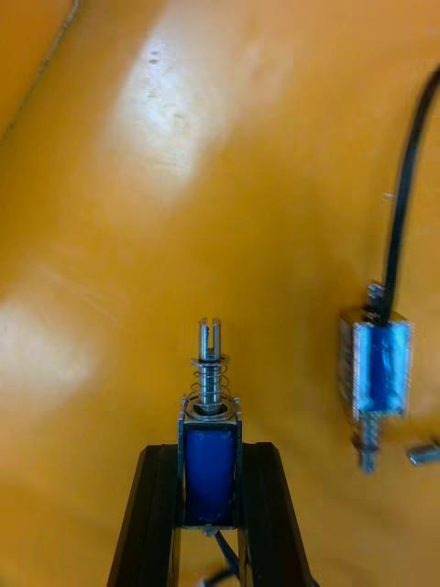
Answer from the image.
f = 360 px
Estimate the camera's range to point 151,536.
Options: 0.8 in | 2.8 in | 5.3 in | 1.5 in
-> 2.8 in
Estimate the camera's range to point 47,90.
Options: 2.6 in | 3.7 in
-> 3.7 in
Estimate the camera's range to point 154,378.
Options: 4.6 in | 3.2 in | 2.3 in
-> 4.6 in
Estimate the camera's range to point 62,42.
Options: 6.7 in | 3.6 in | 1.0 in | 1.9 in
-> 3.6 in
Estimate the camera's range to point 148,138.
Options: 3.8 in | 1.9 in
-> 3.8 in
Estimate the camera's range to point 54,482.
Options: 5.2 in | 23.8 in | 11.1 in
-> 5.2 in
